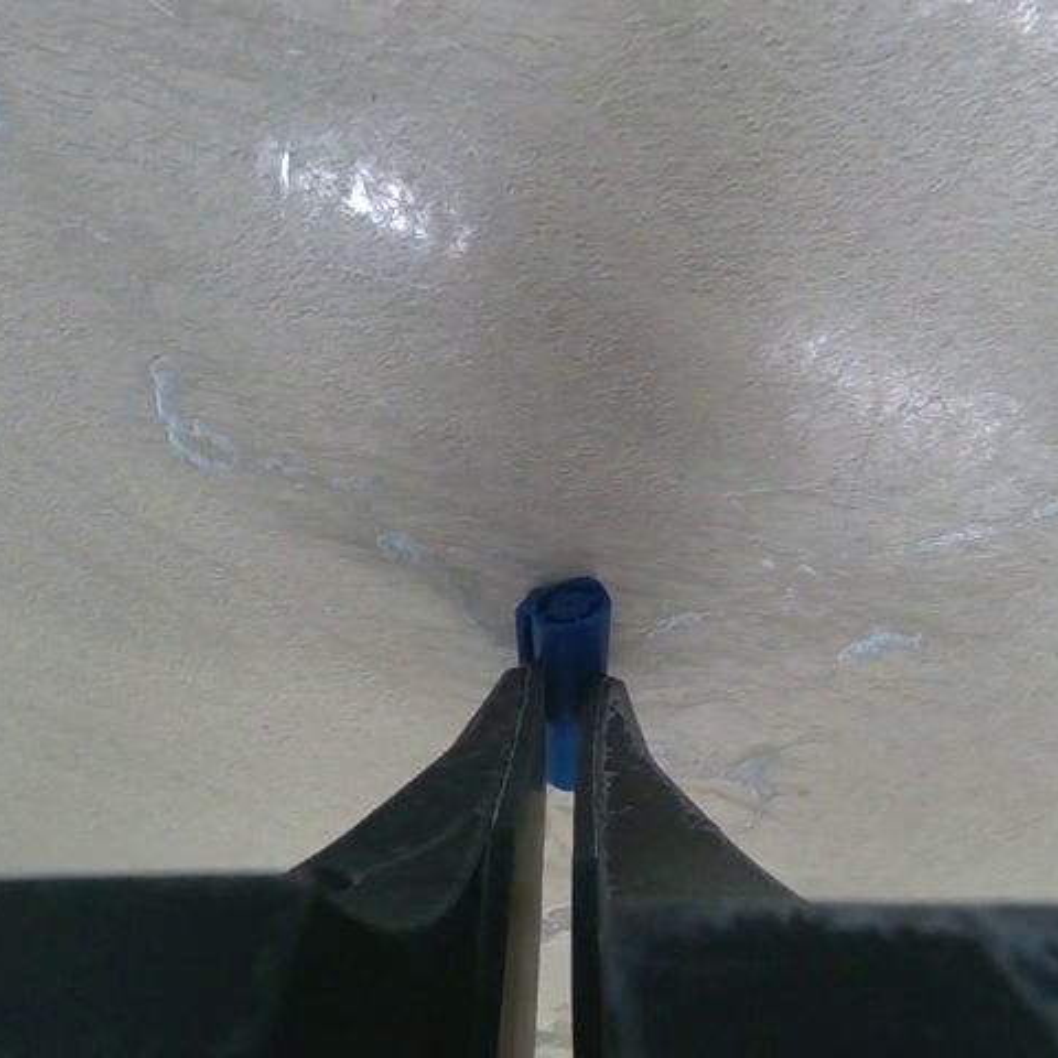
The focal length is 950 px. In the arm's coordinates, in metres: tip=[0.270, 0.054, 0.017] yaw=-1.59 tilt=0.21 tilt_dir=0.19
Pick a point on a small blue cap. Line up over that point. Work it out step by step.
Small blue cap: pixel (567, 629)
Where the gripper would land: (572, 650)
Gap right in the image: about 0.001 m
Gap up in the image: about 0.012 m
Image right, in the arm's axes = (cos(yaw), sin(yaw)) = (cos(-1.59), sin(-1.59)) = (-0.019, -1.000)
Image up, in the arm's axes = (-sin(yaw), cos(yaw)) = (1.000, -0.019)
Move = gap right * image right + gap up * image up = 0.001 * (-0.019, -1.000) + 0.012 * (1.000, -0.019) = (0.012, -0.001) m
Goal = tip + move = (0.270, 0.054) + (0.012, -0.001) = (0.282, 0.053) m
Distance to move = sqrt(0.012^2 + (-0.001)^2) = 0.012 m
Lined up to begin with (within 0.02 m)? 0.012 < 0.02, so yes
